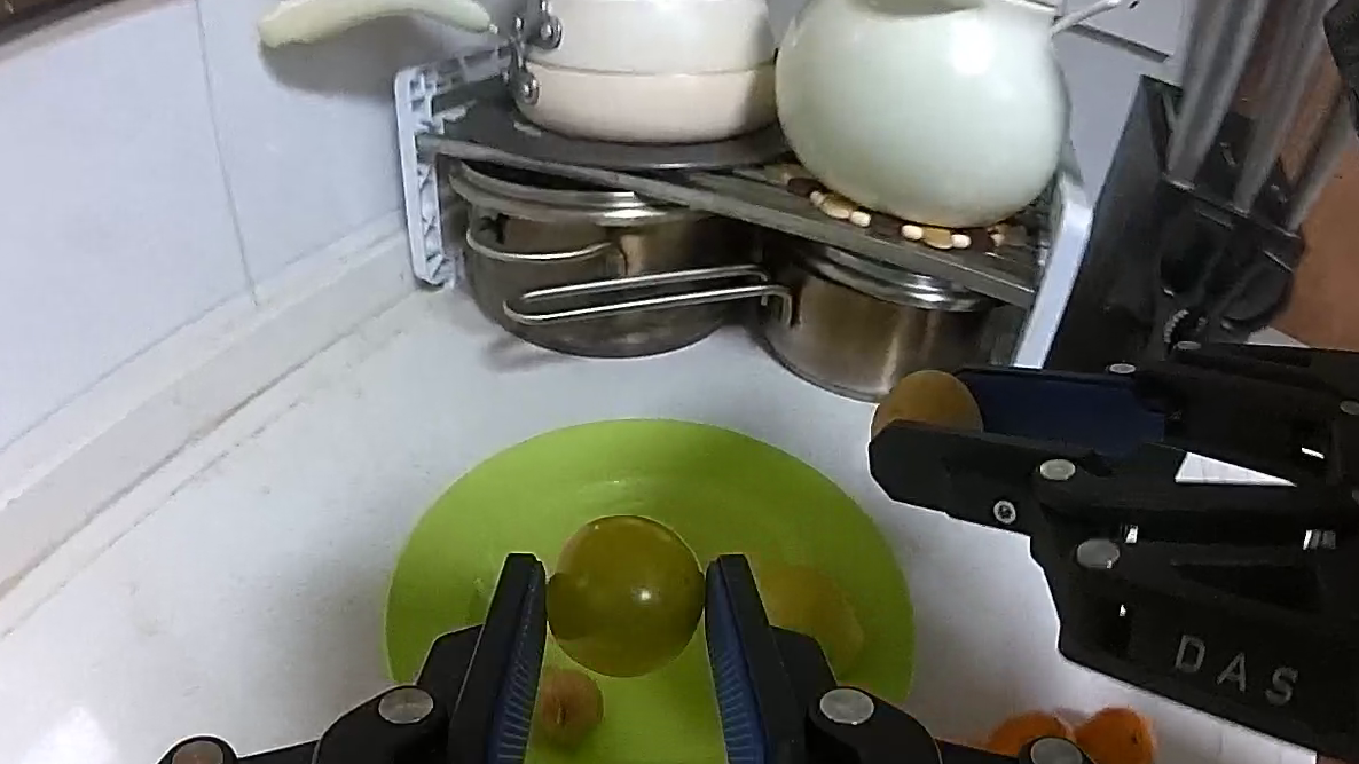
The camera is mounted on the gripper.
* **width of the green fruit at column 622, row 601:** 2.7 cm.
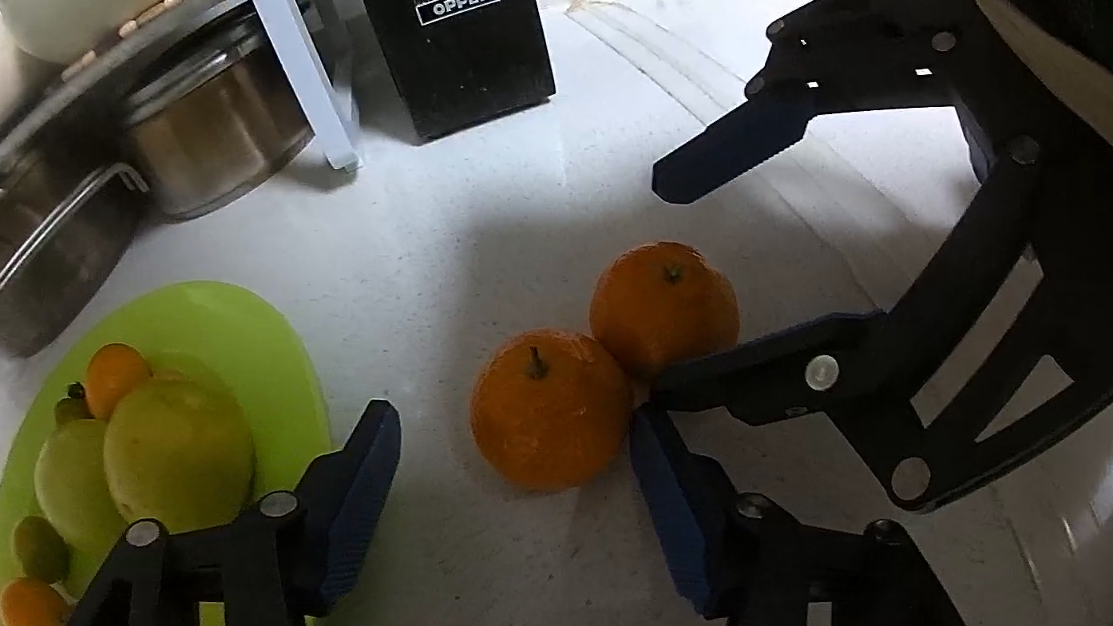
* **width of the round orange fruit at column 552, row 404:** 3.8 cm.
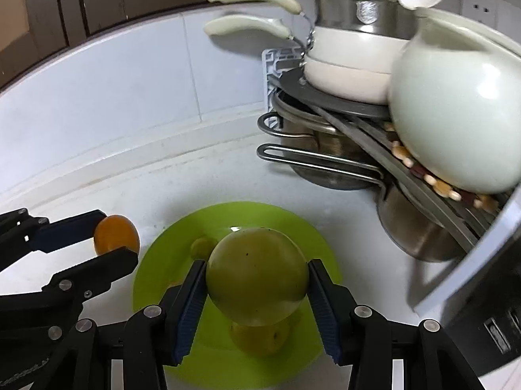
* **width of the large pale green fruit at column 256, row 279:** 4.4 cm.
